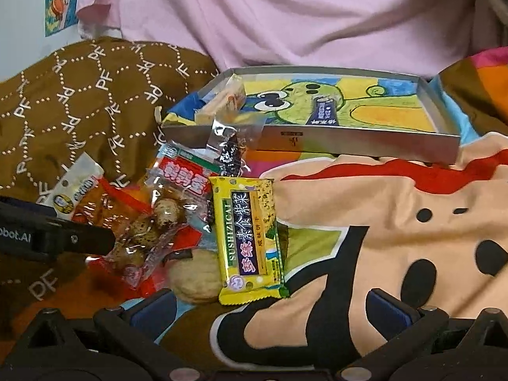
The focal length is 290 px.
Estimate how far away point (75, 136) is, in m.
0.322
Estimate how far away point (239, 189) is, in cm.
24.3
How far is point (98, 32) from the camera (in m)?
0.542
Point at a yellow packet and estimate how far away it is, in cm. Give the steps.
Pixel: (249, 250)
Edge pixels: (244, 177), (254, 300)
Apparent size = √((254 − 244)² + (300 − 177)²) = 123 px
Physical size ≈ 10.2 cm
Distance = focal length × physical size / apparent size = 290 × 10.2 / 123 = 24.0 cm
